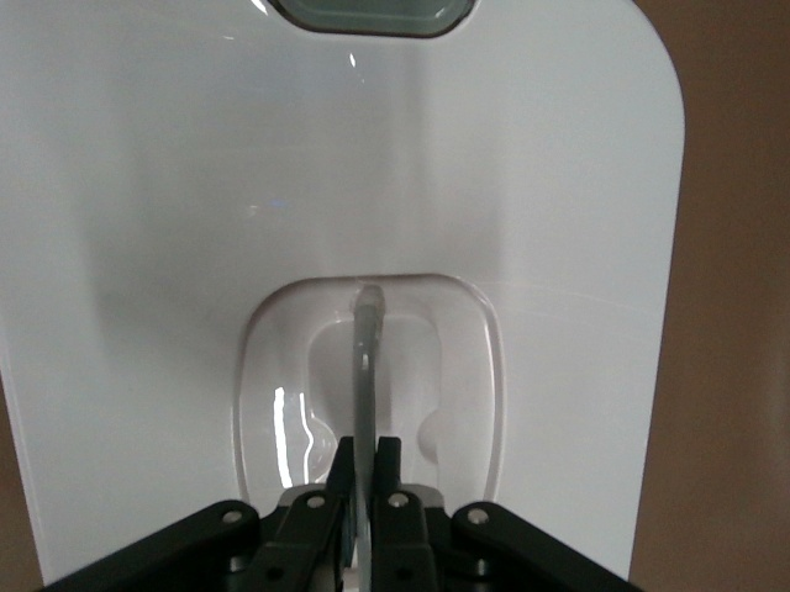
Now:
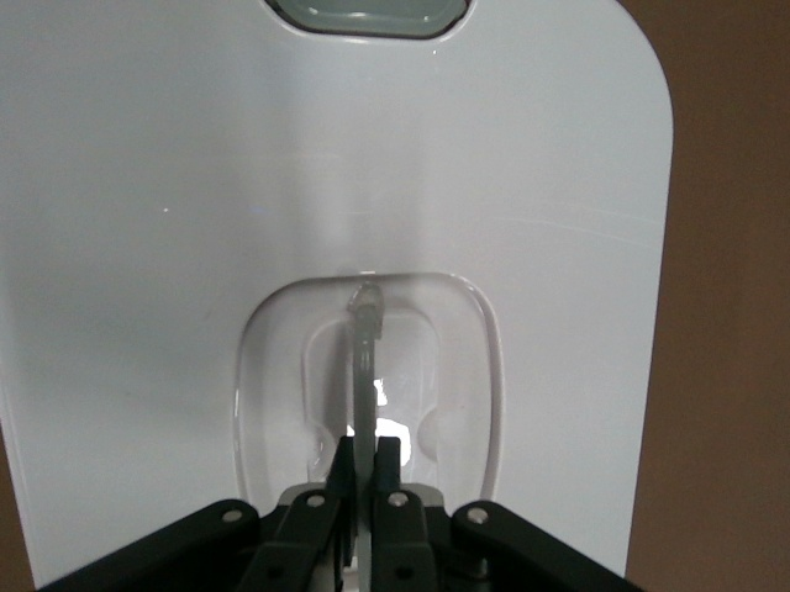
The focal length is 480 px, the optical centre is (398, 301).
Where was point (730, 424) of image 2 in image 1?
[687, 493]
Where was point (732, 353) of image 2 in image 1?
[684, 433]
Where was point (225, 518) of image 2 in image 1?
on the gripper
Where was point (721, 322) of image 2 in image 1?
[669, 406]
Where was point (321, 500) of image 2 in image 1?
on the gripper
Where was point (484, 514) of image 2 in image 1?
on the gripper
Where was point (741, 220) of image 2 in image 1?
[684, 320]
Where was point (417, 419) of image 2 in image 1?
moved
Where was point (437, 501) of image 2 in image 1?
moved
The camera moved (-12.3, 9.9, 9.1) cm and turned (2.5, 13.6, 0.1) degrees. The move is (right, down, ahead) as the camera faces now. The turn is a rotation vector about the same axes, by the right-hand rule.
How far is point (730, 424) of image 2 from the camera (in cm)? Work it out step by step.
In image 1: (687, 493)
Lens distortion: small
Without the rotation = (687, 493) rotated by (-2.5, -13.6, -0.1) degrees = (553, 496)
Parallax in x = 553 - 730 = -177 px
Pixels from centre = 553 - 398 = 155 px
Depth = (focal length * move right - pixels from centre * move ahead) / parallax = (480 * (-12.3) - 155 * 9.1) / (-177) = (-5904 - 1410.5) / (-177) = -7314.5 / (-177) = 41.3 cm
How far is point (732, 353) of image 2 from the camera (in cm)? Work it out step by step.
In image 1: (684, 433)
Lens distortion: small
Without the rotation = (684, 433) rotated by (-2.5, -13.6, -0.1) degrees = (549, 441)
Parallax in x = 549 - 732 = -183 px
Pixels from centre = 549 - 398 = 151 px
Depth = (focal length * move right - pixels from centre * move ahead) / parallax = (480 * (-12.3) - 151 * 9.1) / (-183) = (-5904 - 1374.1) / (-183) = -7278.1 / (-183) = 39.8 cm
